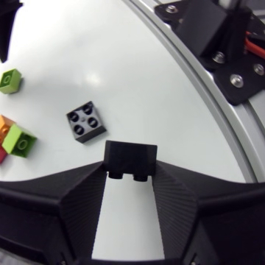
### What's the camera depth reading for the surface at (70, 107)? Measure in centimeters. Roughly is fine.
19cm

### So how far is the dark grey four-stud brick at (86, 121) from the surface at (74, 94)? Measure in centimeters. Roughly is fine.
5cm

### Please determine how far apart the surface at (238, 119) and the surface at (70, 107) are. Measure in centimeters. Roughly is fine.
18cm

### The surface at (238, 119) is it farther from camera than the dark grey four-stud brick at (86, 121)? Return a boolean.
false

